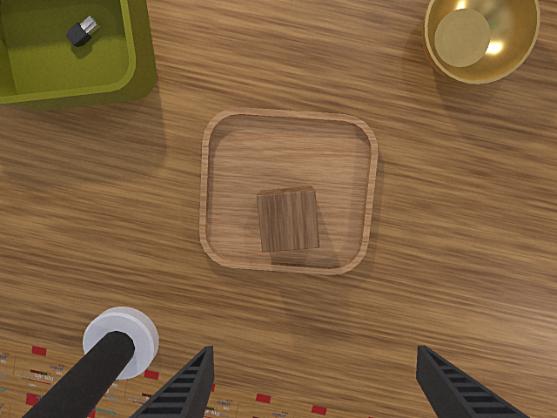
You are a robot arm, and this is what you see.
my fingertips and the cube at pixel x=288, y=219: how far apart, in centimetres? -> 25.0 cm
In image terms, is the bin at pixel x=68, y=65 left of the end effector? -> Yes
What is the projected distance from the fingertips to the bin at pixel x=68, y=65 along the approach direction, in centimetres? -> 31.5 cm
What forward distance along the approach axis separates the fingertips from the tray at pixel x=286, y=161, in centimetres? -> 31.1 cm
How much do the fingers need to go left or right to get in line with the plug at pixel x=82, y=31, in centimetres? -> Left: 23.2 cm
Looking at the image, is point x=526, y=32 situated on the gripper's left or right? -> Right
